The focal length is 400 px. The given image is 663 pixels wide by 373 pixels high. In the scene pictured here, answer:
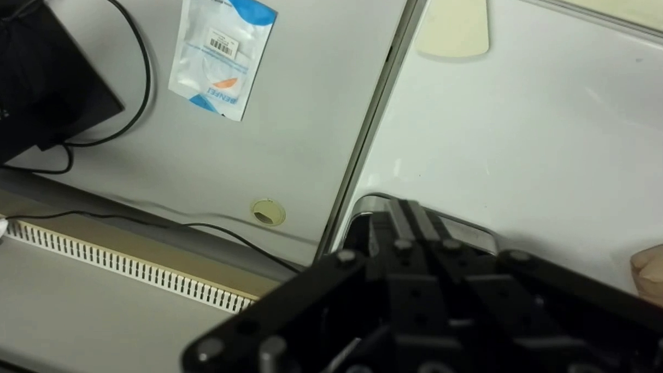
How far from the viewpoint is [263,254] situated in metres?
0.903

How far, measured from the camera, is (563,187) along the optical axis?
19.45 inches

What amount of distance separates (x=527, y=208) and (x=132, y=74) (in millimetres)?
701

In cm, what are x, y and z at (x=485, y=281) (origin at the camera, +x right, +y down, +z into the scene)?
(4.0, 2.5, 10.4)

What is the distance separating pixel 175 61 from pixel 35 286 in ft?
1.540

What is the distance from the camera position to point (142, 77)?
74.1 cm

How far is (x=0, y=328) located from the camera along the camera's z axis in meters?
0.635

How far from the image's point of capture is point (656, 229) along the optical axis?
1.624 feet

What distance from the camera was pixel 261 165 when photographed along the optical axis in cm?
78.4

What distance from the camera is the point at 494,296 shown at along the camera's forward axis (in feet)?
0.322

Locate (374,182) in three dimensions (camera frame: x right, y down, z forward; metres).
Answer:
(0.060, -0.006, 0.555)

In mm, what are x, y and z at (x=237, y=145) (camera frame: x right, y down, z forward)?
(-181, -79, 772)

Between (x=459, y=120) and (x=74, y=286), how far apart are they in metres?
0.719

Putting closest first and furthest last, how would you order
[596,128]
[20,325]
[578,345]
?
1. [578,345]
2. [596,128]
3. [20,325]

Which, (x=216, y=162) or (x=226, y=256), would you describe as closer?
(x=216, y=162)

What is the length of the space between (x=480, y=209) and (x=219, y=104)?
48.5 centimetres

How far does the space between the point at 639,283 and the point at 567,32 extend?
0.329m

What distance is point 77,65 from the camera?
73.9 centimetres

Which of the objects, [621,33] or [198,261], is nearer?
[621,33]

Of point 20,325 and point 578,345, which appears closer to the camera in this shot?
point 578,345

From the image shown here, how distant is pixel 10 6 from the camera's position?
0.697 metres

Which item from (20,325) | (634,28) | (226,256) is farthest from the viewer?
(226,256)

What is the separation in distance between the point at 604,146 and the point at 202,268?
0.675 m
